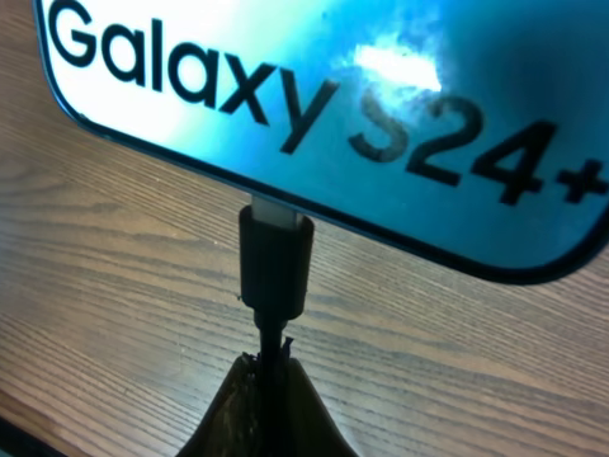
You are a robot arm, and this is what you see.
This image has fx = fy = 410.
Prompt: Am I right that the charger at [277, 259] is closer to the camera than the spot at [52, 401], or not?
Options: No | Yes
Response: Yes

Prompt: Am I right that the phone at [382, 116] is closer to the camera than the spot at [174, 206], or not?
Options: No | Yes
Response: Yes

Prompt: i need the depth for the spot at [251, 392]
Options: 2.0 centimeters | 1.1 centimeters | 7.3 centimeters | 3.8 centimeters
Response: 7.3 centimeters

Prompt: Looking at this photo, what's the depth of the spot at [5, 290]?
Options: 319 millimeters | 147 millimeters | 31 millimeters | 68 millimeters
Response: 319 millimeters

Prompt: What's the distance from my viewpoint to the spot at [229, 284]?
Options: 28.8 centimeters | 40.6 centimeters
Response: 28.8 centimeters

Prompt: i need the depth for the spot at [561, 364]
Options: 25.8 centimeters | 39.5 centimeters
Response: 25.8 centimeters

